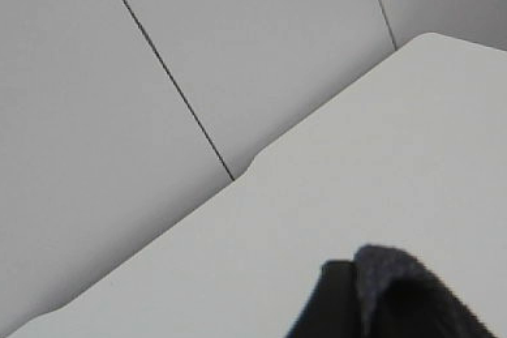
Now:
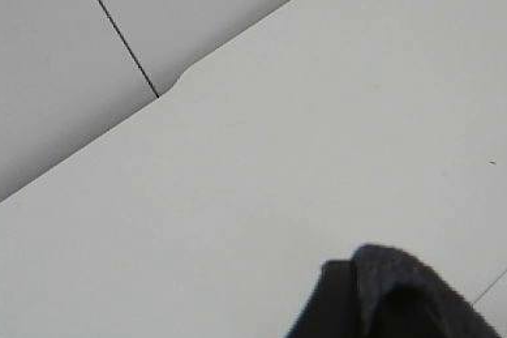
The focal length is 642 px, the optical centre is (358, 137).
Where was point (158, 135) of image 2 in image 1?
[235, 215]
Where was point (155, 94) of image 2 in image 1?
[231, 178]
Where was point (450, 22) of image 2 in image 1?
[500, 101]
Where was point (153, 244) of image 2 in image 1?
[235, 319]
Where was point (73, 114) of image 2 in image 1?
[159, 198]
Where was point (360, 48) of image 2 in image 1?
[417, 129]
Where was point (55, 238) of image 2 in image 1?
[147, 314]
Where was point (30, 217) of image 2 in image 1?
[124, 295]
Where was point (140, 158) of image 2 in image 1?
[220, 238]
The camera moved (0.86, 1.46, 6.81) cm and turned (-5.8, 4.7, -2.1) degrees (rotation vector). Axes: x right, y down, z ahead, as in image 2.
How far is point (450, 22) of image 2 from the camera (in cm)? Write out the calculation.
Match in image 1: (500, 101)
Lens distortion: small
With the camera's turn undone = (500, 101) rotated by (5.8, -4.7, 2.1) degrees = (449, 40)
Disparity in y = 40 - 22 = 18 px
Pixels from centre = 40 - 137 = -97 px
Depth = (focal length * move down - pixels from centre * move ahead) / disparity = (642 * 1.46 - (-97) * 6.81) / 18 = (937.32 - (-660.57)) / 18 = 1597.89 / 18 = 88.8 cm
